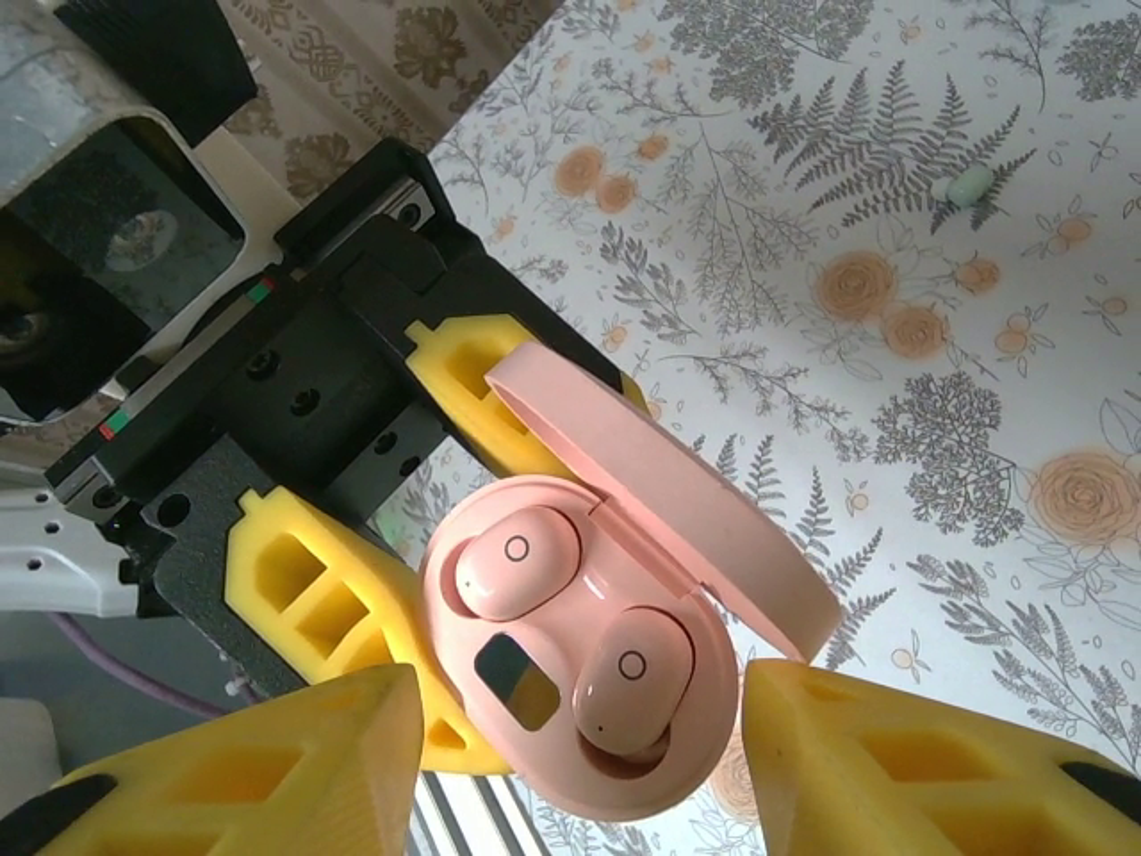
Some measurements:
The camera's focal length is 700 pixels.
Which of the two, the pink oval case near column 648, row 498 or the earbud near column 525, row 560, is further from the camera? The earbud
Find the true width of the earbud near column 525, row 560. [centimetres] About 1.4 centimetres
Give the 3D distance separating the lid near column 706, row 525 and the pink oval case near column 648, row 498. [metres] About 0.007 metres
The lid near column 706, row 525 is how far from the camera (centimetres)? About 7.7 centimetres
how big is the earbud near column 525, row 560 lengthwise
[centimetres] About 2.1 centimetres
